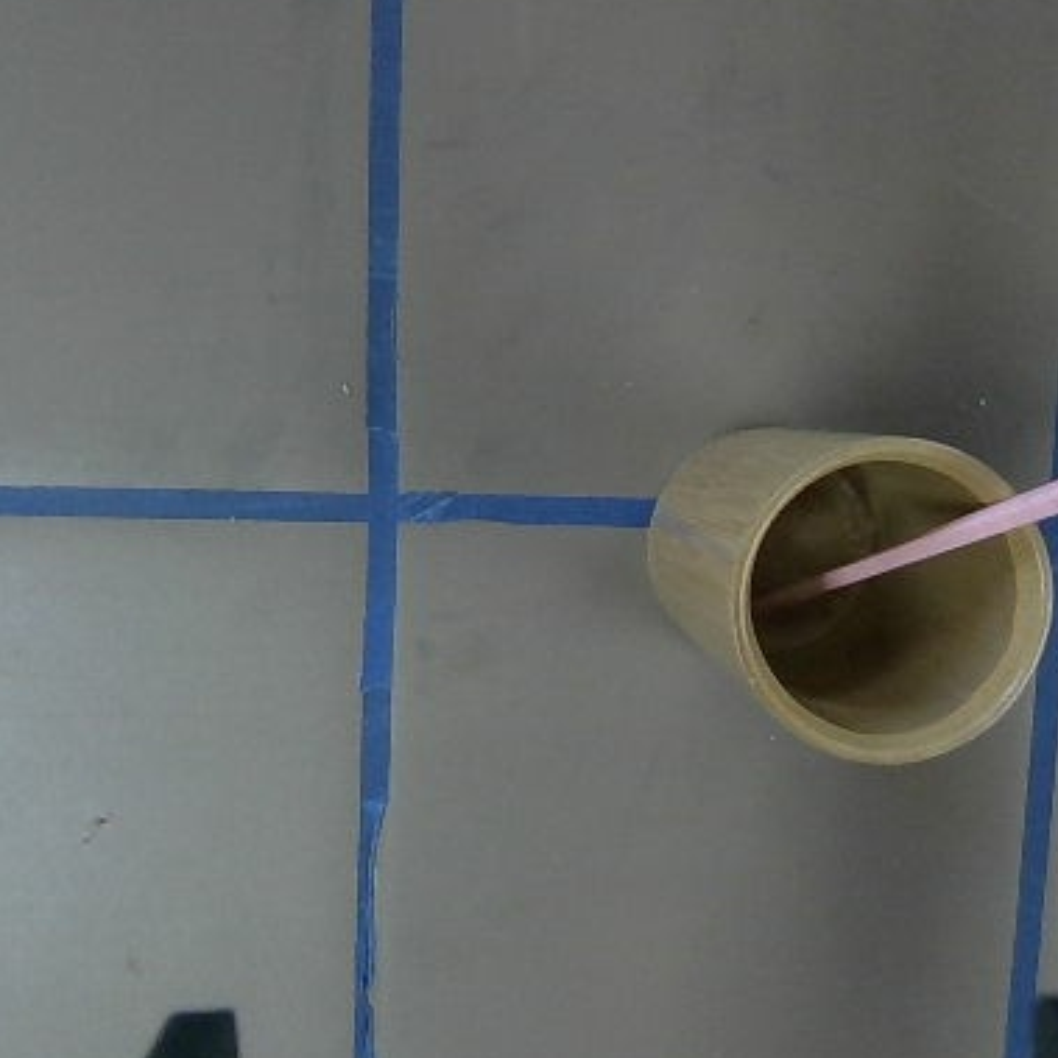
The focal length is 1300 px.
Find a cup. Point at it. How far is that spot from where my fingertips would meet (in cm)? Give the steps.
Where the fingertips would meet: pixel (625, 1028), depth: about 16.0 cm
Cup: pixel (889, 671), depth: about 38.4 cm
Ahead = object depth - fingertip depth = 38.4 - 16.0 = 22.4 cm
Right of the fingertips: about 9.4 cm
Down from the fingertips: about -2.5 cm
Distance = sqrt(ahead^2 + right^2 + down^2) = sqrt(22.4^2 + 9.4^2 + (-2.5)^2) = 24.4 cm
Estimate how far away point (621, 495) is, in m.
0.443
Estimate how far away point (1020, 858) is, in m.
0.469
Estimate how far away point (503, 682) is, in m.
0.448
